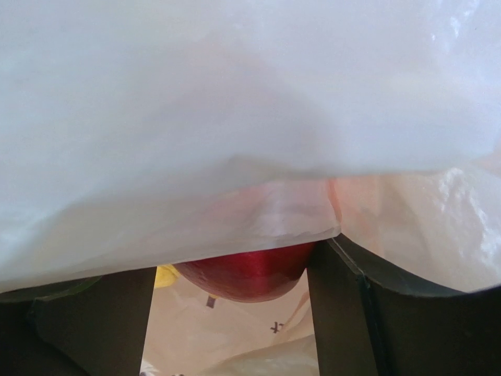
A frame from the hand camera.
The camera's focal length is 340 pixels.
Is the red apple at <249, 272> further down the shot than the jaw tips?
Yes.
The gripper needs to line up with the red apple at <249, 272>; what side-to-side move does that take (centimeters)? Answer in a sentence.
The left/right gap between the gripper fingers and the red apple at <249, 272> measures 0.8 cm to the right.
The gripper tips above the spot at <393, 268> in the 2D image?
Yes.
